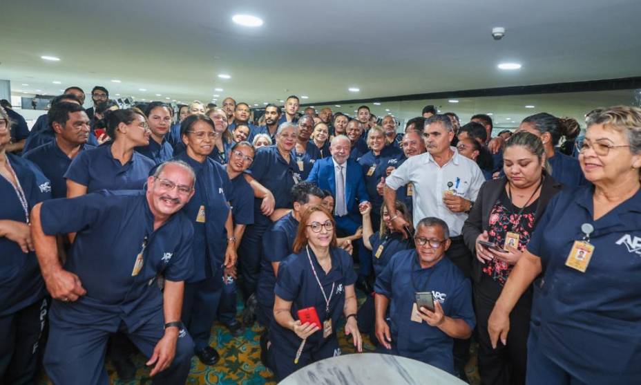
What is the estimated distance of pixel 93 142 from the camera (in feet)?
12.1

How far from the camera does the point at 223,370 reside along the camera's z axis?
2.41 m

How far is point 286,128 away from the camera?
336 centimetres

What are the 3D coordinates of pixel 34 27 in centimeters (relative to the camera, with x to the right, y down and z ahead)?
(-365, -210, 437)

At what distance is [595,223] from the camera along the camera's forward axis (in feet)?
4.25

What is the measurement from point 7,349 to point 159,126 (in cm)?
198

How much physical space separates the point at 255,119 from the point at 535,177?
12.3 meters

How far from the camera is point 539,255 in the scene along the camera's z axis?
152cm

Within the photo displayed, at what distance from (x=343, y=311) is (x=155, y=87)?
11.3 meters

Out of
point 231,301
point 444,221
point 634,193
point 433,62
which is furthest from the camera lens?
point 433,62

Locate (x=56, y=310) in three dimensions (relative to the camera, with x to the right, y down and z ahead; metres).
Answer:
(-1.37, 0.62, 1.79)

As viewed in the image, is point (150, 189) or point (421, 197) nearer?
point (150, 189)

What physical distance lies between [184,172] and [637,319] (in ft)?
6.69

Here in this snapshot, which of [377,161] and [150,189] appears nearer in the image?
[150,189]

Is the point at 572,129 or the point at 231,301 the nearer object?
the point at 231,301

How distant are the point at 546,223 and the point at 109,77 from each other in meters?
10.6

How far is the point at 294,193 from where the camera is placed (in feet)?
8.75

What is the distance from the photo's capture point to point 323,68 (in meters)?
6.00

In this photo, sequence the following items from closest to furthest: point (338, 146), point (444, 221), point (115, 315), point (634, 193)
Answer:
point (634, 193) → point (115, 315) → point (444, 221) → point (338, 146)

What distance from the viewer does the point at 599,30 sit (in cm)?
310

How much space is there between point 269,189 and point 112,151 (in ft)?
4.46

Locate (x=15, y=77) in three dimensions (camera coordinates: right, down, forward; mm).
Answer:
(-9620, -3639, 10812)

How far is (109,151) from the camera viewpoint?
7.38 ft
